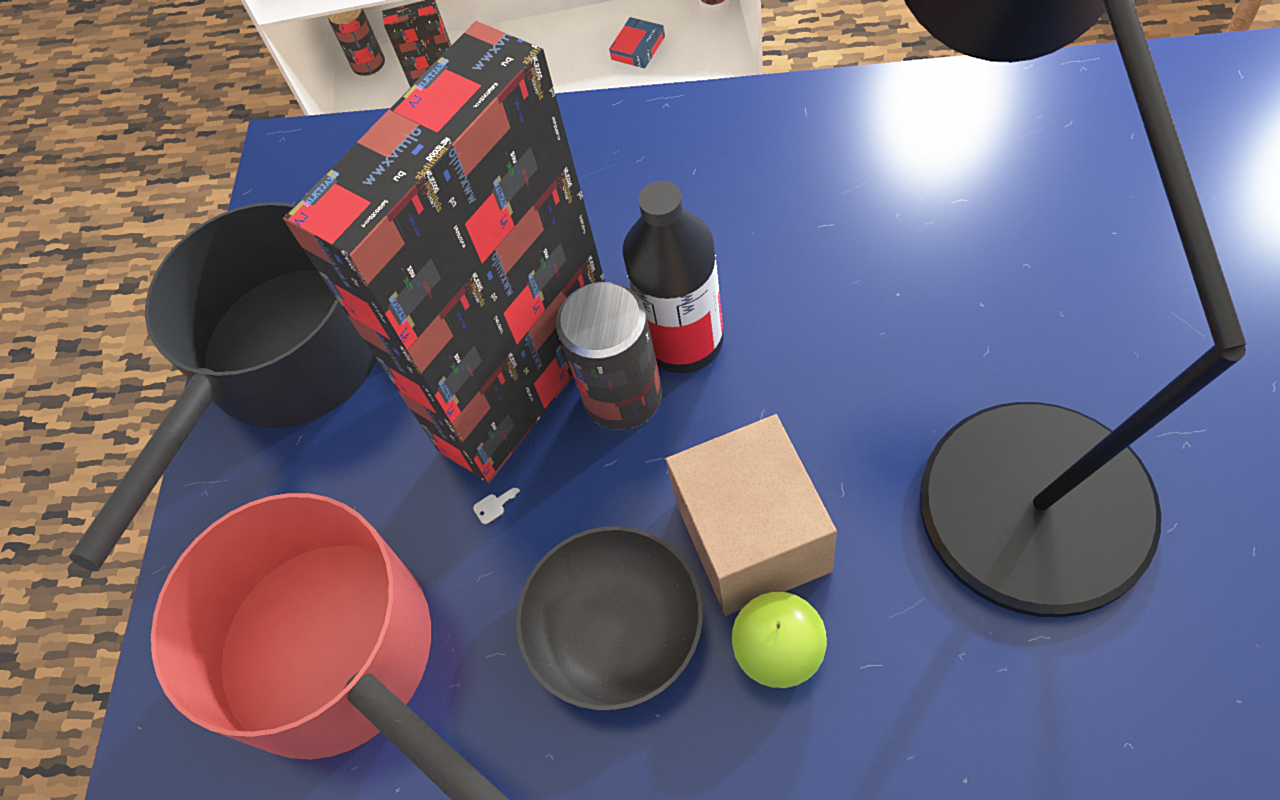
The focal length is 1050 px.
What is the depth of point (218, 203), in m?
1.921
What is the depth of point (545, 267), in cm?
76.5
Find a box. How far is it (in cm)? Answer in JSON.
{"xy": [460, 245], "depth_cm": 66.4}
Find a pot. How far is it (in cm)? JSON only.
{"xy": [235, 323], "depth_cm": 95.4}
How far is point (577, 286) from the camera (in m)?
0.819
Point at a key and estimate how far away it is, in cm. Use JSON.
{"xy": [494, 506], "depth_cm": 83.4}
